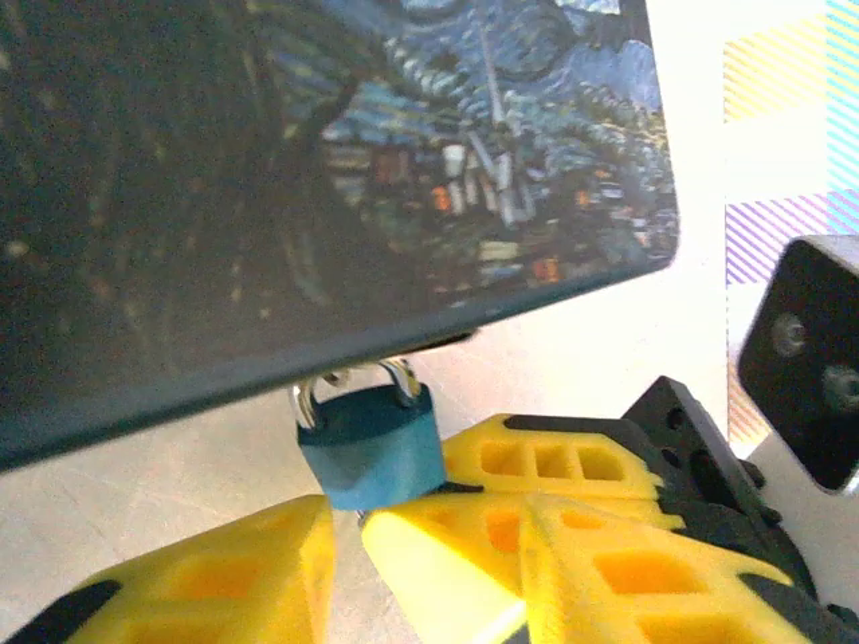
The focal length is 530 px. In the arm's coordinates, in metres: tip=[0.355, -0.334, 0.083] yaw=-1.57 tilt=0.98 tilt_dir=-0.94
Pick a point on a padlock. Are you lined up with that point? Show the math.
Padlock: at (369, 442)
Spot straight below the gripper: (239, 473)
Error right in the image ≈ -0.006 m (measured parallel to the ground, though from here the point appears right of the landing spot)
Error up in the image ≈ 0.015 m
Image right, in the arm's axes = (cos(yaw), sin(yaw)) = (cos(-1.57), sin(-1.57)) = (0.001, -1.000)
Image up, in the arm's axes = (-sin(yaw), cos(yaw)) = (1.000, 0.001)
Move = error right × image right + error up × image up = -0.006 × (0.001, -1.000) + 0.015 × (1.000, 0.001) = (0.015, 0.006) m
Goal = tip + move = (0.355, -0.334) + (0.015, 0.006) = (0.370, -0.328) m
Length of the move = √(0.015² + 0.006²) = 0.016 m
Lined up (within 0.02 m)? 0.016 < 0.02, so yes
